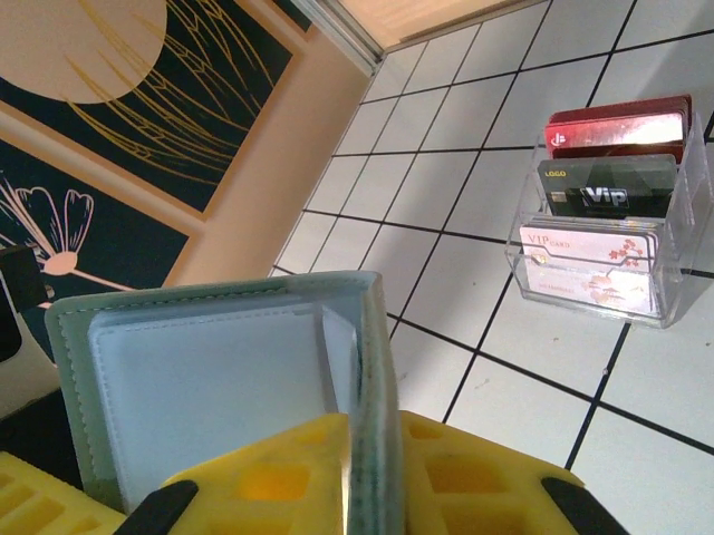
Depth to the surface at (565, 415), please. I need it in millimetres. 296 mm.
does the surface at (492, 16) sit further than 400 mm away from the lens yep
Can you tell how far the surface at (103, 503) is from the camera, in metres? I'd say 0.115 m.
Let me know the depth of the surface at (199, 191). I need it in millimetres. It's 692 mm away.
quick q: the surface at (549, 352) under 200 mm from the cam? nope
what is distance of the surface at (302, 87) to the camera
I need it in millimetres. It's about 755 mm away.
